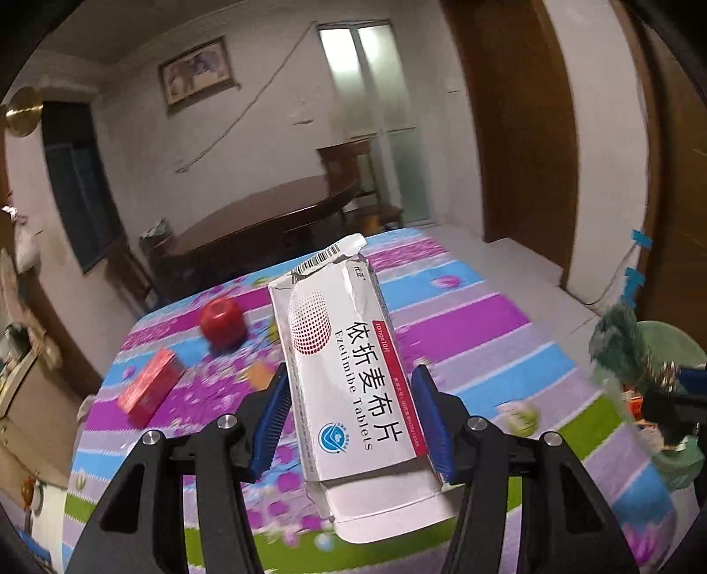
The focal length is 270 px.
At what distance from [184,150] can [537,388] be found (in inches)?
97.30

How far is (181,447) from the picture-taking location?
0.207 feet

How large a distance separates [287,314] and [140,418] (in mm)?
342

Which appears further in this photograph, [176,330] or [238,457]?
[176,330]

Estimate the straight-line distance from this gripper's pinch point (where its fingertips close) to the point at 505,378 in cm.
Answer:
20.5

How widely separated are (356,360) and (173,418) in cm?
33.2

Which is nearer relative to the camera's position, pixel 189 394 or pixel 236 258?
pixel 189 394

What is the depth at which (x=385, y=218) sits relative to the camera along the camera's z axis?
172.4 centimetres

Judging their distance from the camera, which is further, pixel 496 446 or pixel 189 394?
pixel 189 394

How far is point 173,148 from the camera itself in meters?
1.60

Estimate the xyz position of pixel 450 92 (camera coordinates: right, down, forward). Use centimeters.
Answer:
(74.9, -160.5, 153.0)

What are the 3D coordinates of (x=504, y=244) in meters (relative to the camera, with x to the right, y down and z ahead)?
(1.181, -0.440, 1.858)

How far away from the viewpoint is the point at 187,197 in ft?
6.02

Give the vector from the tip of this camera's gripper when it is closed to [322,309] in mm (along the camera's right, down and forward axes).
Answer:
(-15, -31, 1)

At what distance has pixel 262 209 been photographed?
124.9cm

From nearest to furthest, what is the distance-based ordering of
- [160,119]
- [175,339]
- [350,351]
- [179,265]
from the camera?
[350,351] < [175,339] < [179,265] < [160,119]

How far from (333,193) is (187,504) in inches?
47.12

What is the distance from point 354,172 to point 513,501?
210.2 cm

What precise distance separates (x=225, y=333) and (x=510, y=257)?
1.91 metres

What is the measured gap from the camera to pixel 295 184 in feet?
5.77

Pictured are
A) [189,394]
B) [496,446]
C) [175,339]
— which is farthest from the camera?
[175,339]

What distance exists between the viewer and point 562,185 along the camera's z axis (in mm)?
1189

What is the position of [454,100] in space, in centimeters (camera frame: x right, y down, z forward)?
(77.3, -152.8, 154.7)

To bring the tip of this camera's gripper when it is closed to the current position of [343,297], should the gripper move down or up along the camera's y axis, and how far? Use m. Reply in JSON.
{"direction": "up", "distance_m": 0.036}

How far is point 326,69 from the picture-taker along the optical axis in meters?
1.58

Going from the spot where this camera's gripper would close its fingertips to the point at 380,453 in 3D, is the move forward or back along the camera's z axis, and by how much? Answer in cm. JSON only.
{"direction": "back", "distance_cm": 4.5}

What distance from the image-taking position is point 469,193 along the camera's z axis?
195.4cm
